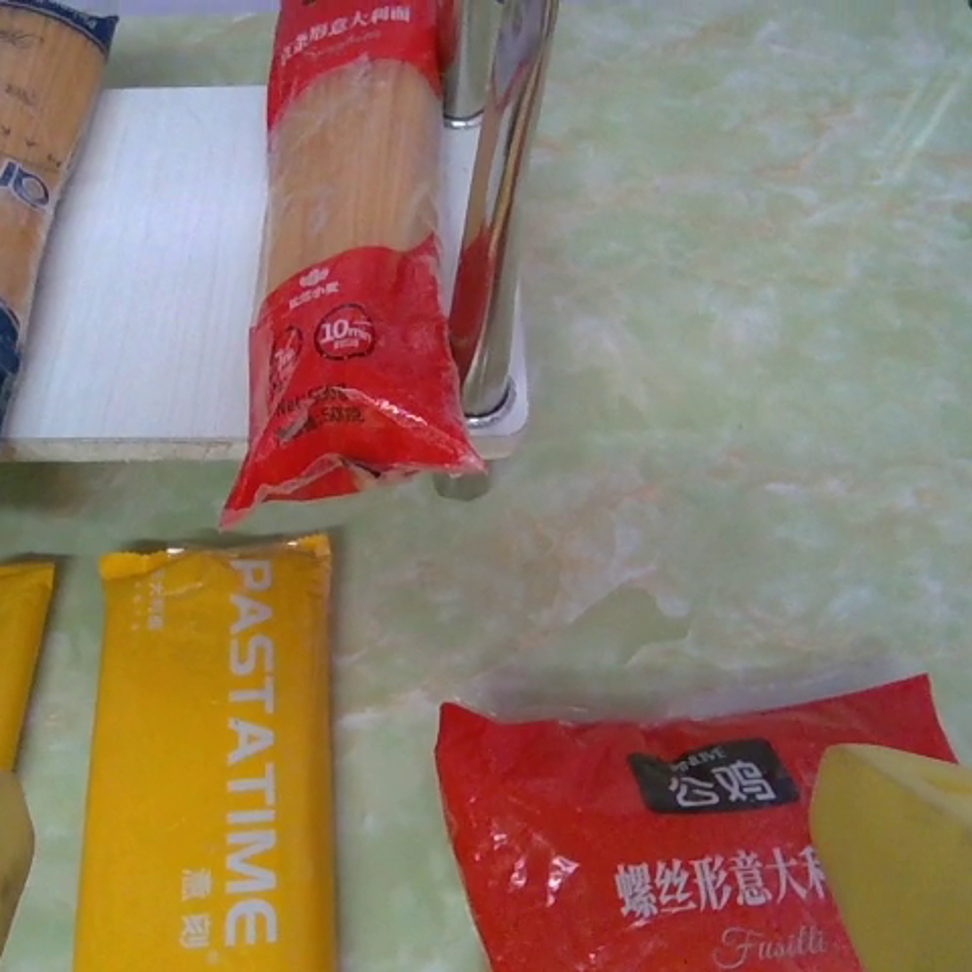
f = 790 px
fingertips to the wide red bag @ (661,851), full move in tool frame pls right by 2.8 inches, then down by 4.6 inches, then forward by 3.6 inches
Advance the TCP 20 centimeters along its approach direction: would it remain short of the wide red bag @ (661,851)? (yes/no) no
